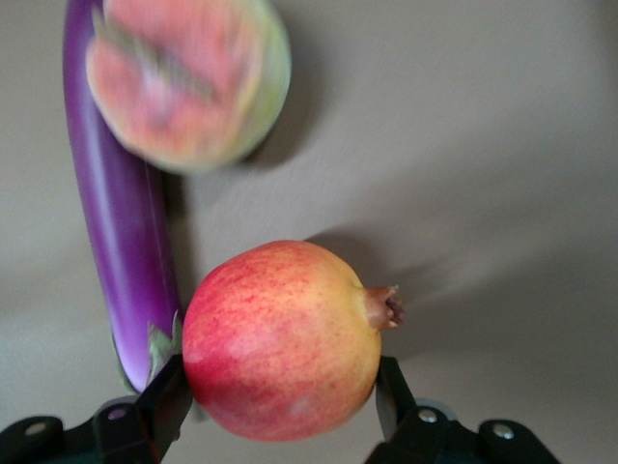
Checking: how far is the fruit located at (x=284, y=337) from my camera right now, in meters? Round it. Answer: 0.12 m, roughly.
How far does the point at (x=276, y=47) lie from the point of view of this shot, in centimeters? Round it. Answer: It's 14 cm away.
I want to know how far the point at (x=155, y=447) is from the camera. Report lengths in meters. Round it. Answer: Estimated at 0.12 m.
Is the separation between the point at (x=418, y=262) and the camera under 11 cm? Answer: no
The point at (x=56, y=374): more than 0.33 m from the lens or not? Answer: no
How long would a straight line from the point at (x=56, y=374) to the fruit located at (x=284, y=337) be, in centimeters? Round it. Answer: It's about 22 cm.
